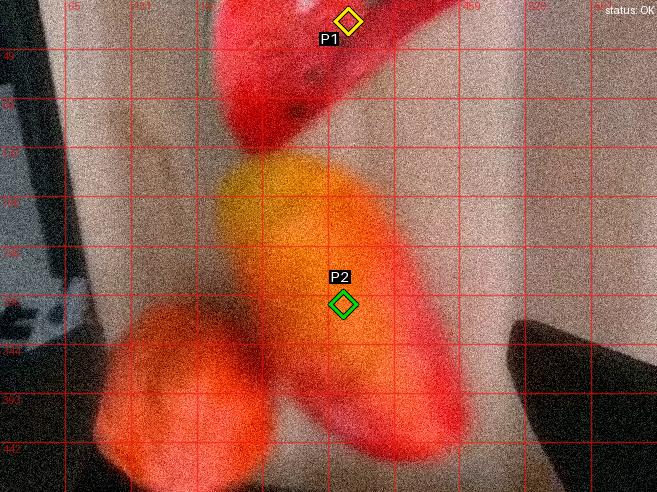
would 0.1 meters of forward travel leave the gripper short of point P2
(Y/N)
N

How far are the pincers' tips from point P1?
0.119 meters

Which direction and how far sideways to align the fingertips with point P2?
0.014 meters to the right

